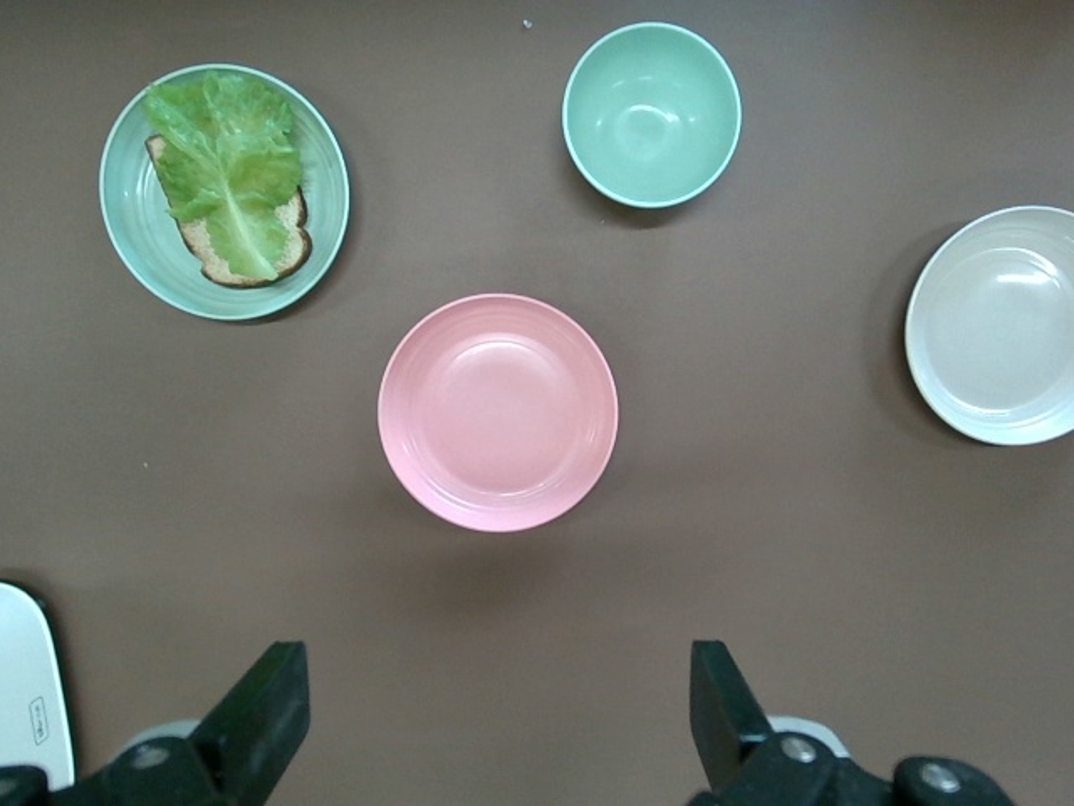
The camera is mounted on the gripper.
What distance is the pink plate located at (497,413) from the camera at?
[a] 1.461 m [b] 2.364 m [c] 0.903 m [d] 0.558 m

[d]

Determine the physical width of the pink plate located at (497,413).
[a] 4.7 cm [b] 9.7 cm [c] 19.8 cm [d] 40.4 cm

[c]

